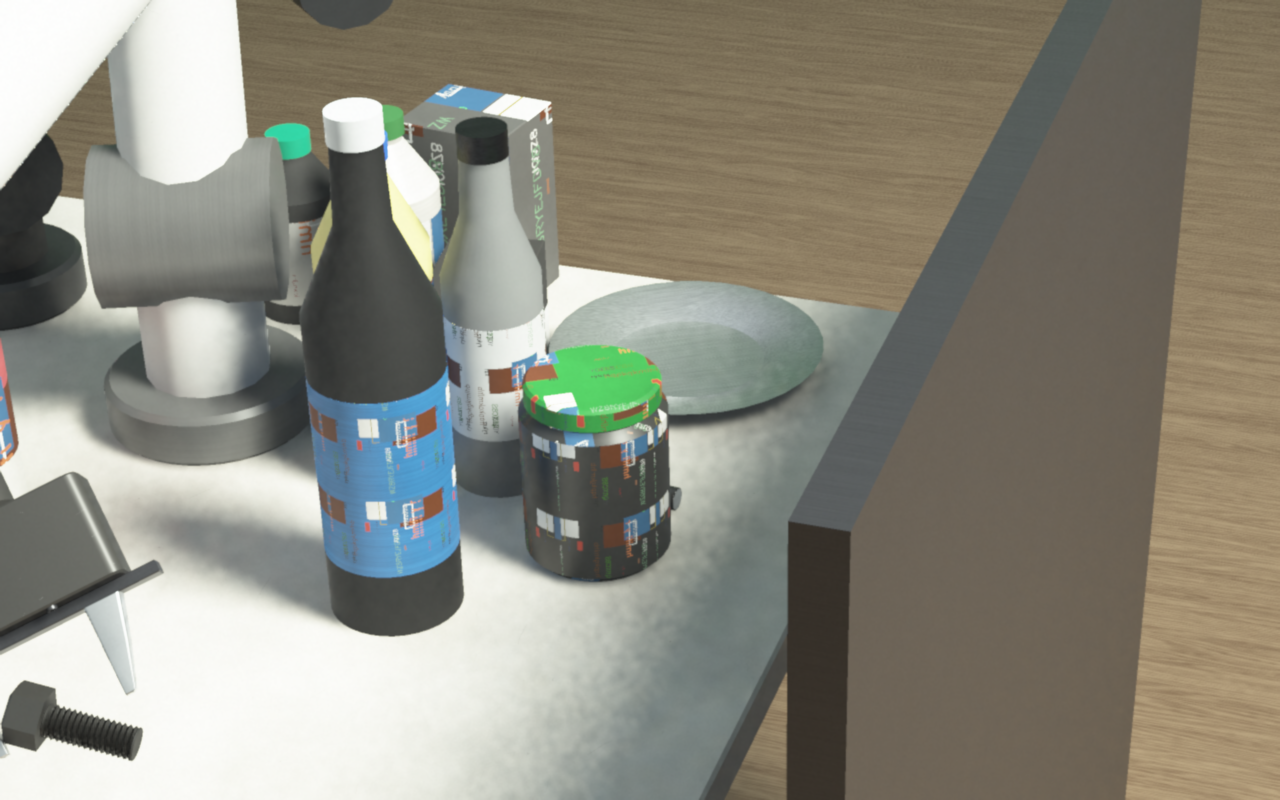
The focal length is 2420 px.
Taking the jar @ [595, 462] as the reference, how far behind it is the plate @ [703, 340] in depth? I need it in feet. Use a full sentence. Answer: The plate @ [703, 340] is more remote from the camera than the jar @ [595, 462] by 0.9 ft.
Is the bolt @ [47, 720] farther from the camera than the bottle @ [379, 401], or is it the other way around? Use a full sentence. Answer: Of the bolt @ [47, 720] and the bottle @ [379, 401], the more remote from the camera is the bottle.
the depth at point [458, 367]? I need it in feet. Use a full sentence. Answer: The estimated depth of point [458, 367] from the camera is 4.7 ft.
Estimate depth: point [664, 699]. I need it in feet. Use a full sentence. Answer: The estimated depth of point [664, 699] from the camera is 4.2 ft.
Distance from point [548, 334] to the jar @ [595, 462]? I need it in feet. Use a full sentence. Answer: distance from the jar @ [595, 462] to point [548, 334] is roughly 1.0 ft
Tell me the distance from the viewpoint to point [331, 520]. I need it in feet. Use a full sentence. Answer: Relative to the camera, point [331, 520] sits at a depth of 4.3 ft.
